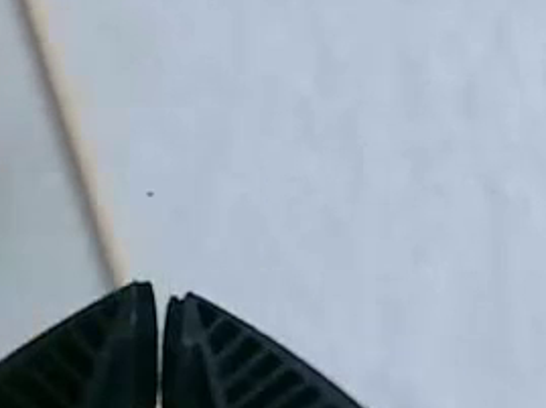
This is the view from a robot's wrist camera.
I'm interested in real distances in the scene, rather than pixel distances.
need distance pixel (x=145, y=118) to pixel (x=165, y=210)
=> 2cm
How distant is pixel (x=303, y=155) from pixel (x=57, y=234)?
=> 6cm
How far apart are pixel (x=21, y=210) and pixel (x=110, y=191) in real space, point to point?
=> 2cm
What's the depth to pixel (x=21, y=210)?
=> 20cm
